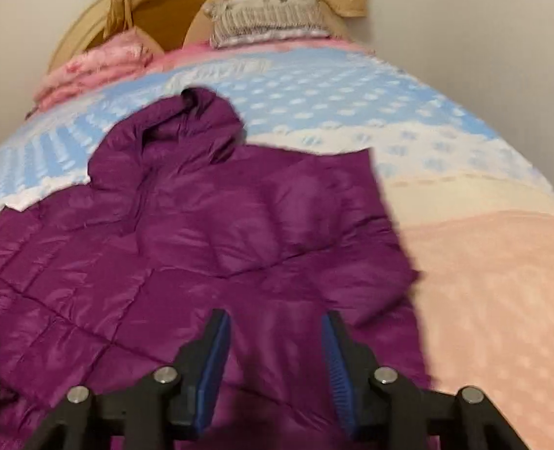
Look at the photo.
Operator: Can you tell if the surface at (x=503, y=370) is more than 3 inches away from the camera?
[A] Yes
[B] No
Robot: [A] Yes
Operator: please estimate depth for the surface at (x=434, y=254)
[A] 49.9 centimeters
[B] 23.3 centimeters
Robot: [B] 23.3 centimeters
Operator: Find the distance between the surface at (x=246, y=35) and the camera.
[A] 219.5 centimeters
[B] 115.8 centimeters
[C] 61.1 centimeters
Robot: [B] 115.8 centimeters
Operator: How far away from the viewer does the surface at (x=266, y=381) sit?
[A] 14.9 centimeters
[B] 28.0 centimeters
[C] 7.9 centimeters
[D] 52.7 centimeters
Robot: [A] 14.9 centimeters
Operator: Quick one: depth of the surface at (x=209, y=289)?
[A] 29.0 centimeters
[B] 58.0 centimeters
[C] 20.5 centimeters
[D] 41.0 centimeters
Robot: [C] 20.5 centimeters
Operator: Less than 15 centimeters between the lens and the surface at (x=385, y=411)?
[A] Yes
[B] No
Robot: [A] Yes
